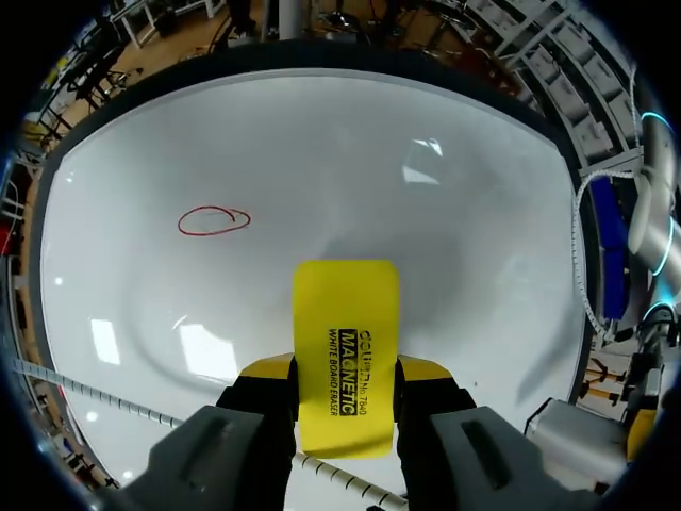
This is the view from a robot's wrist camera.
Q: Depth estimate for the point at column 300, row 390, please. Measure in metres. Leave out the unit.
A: 0.090
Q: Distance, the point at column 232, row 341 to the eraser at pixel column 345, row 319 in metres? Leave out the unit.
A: 0.089
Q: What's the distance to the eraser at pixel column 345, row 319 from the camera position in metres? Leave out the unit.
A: 0.097
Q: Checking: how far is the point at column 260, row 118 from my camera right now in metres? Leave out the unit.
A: 0.146
